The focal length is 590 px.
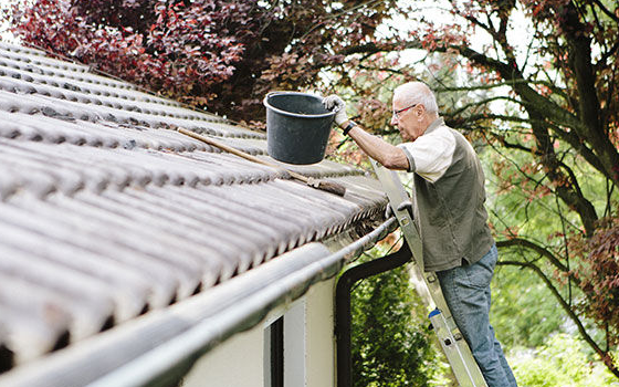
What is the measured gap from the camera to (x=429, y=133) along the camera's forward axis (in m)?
3.40

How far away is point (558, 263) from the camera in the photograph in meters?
7.71

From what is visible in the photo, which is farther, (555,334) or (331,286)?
(555,334)

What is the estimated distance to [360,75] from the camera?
7.02 meters

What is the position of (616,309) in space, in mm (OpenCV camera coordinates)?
(3256, 1226, 6181)

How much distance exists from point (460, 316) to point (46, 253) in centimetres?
282

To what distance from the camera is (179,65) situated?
18.9 feet

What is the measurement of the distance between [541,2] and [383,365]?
5298 mm

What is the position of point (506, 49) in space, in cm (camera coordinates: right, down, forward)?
(218, -159, 645)

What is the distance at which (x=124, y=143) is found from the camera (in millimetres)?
2387

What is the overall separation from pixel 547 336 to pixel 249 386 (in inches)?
550

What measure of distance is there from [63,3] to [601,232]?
5.51 meters

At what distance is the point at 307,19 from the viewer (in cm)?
646

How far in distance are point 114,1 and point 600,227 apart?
225 inches

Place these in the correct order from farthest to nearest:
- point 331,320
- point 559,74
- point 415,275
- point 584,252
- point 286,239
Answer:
point 415,275 > point 559,74 > point 584,252 > point 331,320 > point 286,239

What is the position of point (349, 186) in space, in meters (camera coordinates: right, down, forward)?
(0.26, -0.05, 3.83)

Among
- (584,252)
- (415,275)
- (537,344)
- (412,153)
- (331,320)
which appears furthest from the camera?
(537,344)

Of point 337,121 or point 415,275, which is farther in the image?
point 415,275

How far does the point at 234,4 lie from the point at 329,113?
11.3 ft

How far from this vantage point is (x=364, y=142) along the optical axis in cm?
309

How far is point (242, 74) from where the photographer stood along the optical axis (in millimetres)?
6644

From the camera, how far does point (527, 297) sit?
15.3m

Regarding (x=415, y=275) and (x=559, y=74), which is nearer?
(x=559, y=74)
